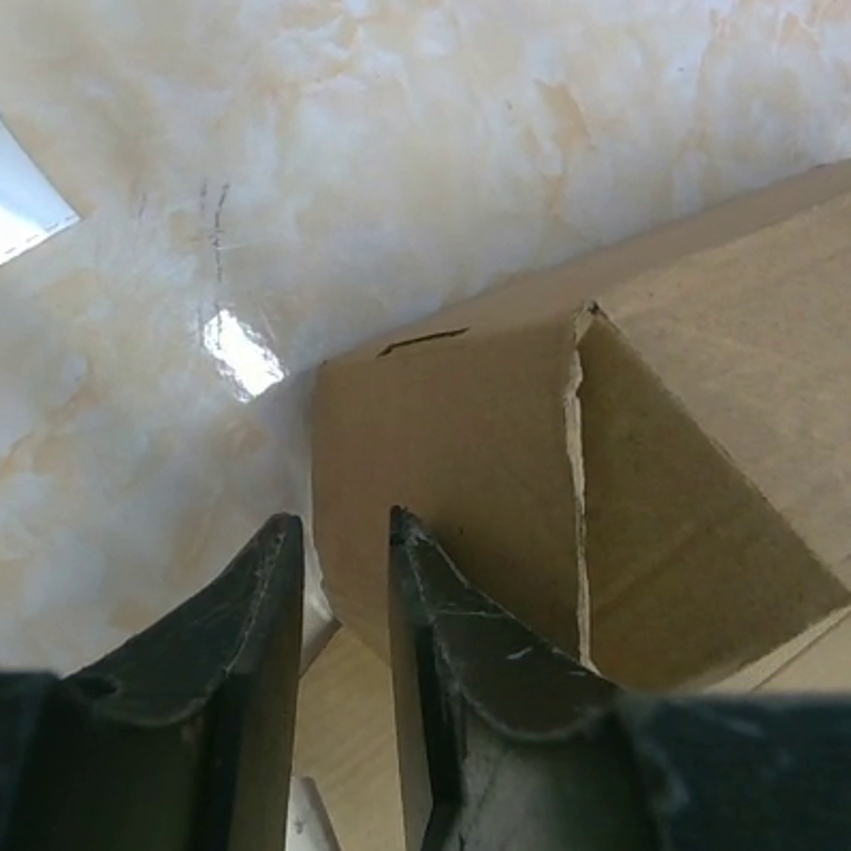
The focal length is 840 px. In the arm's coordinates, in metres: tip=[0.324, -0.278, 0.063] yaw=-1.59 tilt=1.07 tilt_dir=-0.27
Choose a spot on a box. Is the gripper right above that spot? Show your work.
Box: at (689, 442)
Going straight down, the gripper lands at: (262, 538)
Error right in the picture ≈ 0.023 m
Error up in the picture ≈ 0.011 m
Picture right, in the arm's axes = (cos(yaw), sin(yaw)) = (cos(-1.59), sin(-1.59)) = (-0.019, -1.000)
Picture up, in the arm's axes = (-sin(yaw), cos(yaw)) = (1.000, -0.019)
Move = error right × picture right + error up × picture up = 0.023 × (-0.019, -1.000) + 0.011 × (1.000, -0.019) = (0.011, -0.023) m
Target = tip + move = (0.324, -0.278) + (0.011, -0.023) = (0.335, -0.301) m
Distance to move = √(0.011² + (-0.023)²) = 0.025 m
Lined up (within 0.02 m)? 0.025 ≥ 0.02, so no
